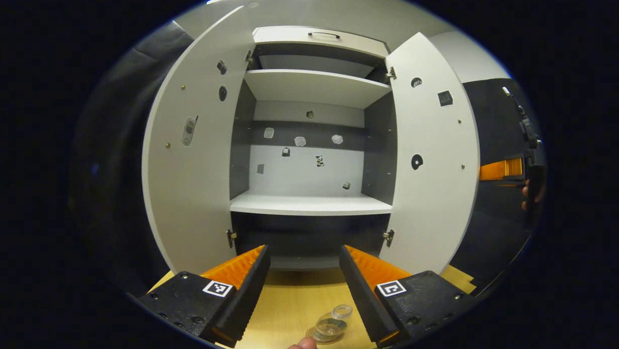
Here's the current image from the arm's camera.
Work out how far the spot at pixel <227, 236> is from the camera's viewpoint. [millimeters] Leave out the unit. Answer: 327
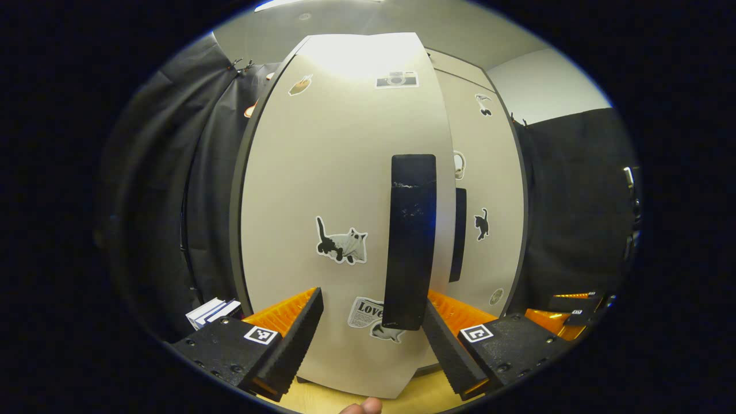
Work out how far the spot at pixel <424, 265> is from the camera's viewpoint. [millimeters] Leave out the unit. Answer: 118
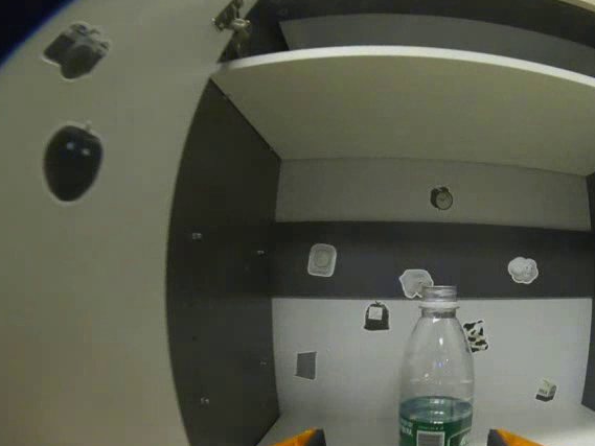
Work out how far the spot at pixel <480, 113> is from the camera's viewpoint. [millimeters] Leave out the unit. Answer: 304
